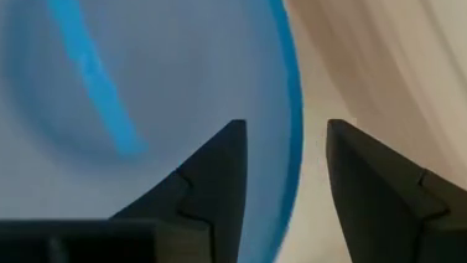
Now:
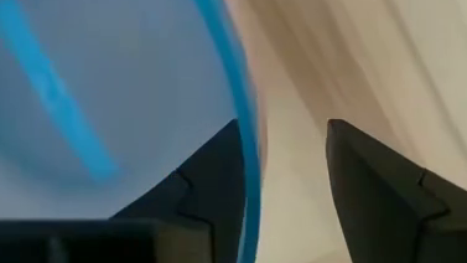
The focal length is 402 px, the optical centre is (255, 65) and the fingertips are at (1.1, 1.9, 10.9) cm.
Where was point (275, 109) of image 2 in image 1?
[311, 100]
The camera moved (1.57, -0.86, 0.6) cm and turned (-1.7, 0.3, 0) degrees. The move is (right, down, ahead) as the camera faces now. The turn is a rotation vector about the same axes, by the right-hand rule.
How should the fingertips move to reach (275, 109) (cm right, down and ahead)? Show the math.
Same point in image 1: (311, 100)
Lens distortion: small
Without the rotation = (311, 100) rotated by (1.7, -0.3, 0) degrees = (309, 88)
Shift in x = 309 - 275 = 34 px
Pixels from centre = 309 - 255 = 54 px
Depth = (focal length * move right - pixels from centre * move ahead) / shift = (402 * 1.57 - 54 * 0.6) / 34 = (631.14 - 32.4) / 34 = 598.74 / 34 = 17.6 cm
Right of the camera = (x - centre x) * depth / focal length = (275 - 255) * 17.6 / 402 = 0.9 cm
Down from the camera = (y - centre y) * depth / focal length = (109 - 65) * 17.6 / 402 = 1.9 cm
Offset = (right, down, depth) - fingertips = (0.9, 1.9, 17.6) - (1.1, 1.9, 10.9) = (-0.2, 0.0, 6.7) cm
Is that point where the fingertips would close? no
